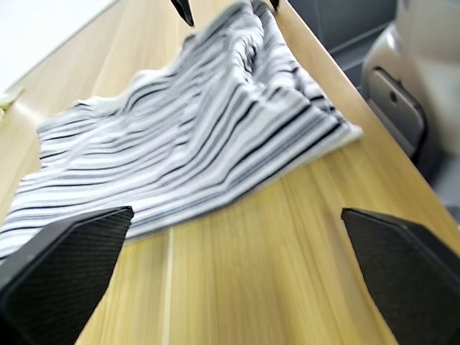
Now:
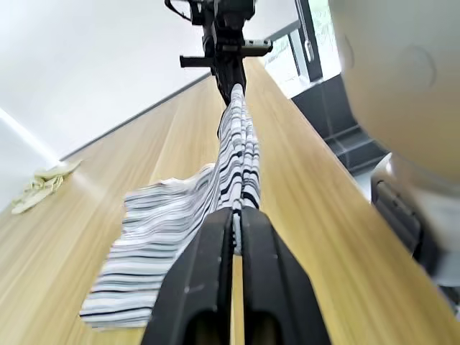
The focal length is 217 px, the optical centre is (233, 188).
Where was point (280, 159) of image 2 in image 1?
hidden
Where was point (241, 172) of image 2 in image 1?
moved
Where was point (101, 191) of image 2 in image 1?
[39, 120]
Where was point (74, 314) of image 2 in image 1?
hidden
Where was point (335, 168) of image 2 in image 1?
[315, 57]
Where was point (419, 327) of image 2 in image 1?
hidden
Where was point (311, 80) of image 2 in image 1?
out of view
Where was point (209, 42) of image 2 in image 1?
out of view
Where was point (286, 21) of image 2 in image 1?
out of view
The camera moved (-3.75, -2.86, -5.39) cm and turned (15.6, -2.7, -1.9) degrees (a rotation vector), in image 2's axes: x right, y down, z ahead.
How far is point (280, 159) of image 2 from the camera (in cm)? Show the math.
Same point in image 1: hidden, so can't triangulate
Depth ≈ 29.0 cm
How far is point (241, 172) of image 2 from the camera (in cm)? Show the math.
Same point in image 1: it moved, so can't triangulate
Depth ≈ 11.8 cm
